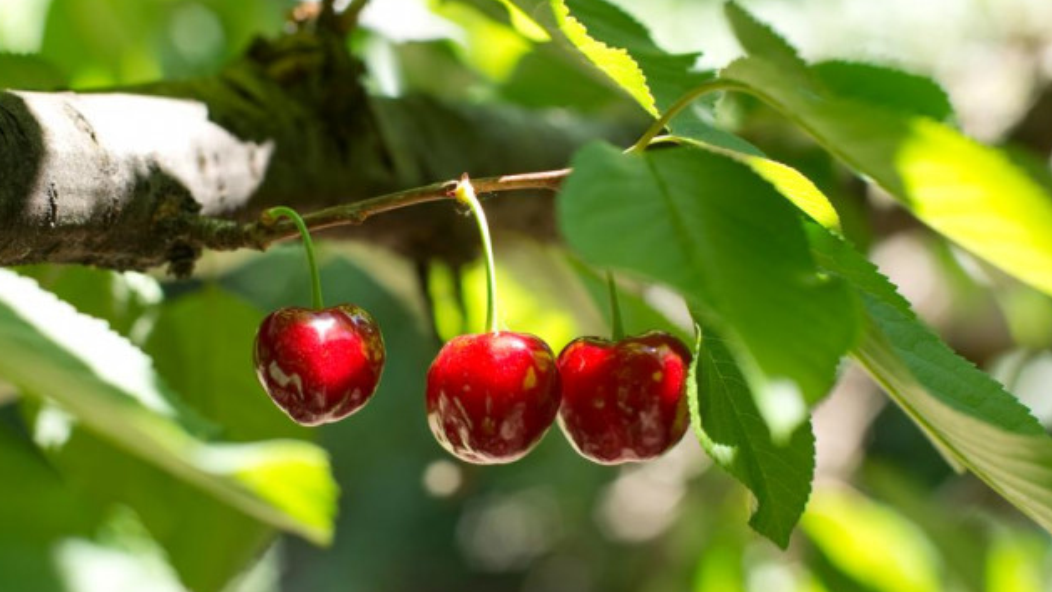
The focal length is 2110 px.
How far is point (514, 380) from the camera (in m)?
0.38
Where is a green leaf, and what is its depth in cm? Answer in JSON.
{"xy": [62, 362], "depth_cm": 27.5}
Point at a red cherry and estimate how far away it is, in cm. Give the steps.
Pixel: (492, 395)
Edges: (437, 440), (549, 348)
Apparent span = √((549 − 437)² + (440 − 348)²) = 145 px
True span ≈ 2.6 cm
Depth = focal length × true span / apparent span = 2110 × 2.6 / 145 = 37.8 cm
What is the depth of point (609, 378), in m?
0.38
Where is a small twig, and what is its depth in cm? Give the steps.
Pixel: (383, 204)
Edges: (213, 244), (571, 171)
Apparent span = √((571 − 213)² + (244 − 171)²) = 365 px
True span ≈ 6.5 cm
Depth = focal length × true span / apparent span = 2110 × 6.5 / 365 = 37.6 cm
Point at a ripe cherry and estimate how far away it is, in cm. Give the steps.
Pixel: (318, 352)
Edges: (291, 209), (330, 420)
Apparent span = √((330 − 291)² + (420 − 209)²) = 215 px
True span ≈ 3.9 cm
Depth = focal length × true span / apparent span = 2110 × 3.9 / 215 = 38.3 cm
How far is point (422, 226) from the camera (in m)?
0.49
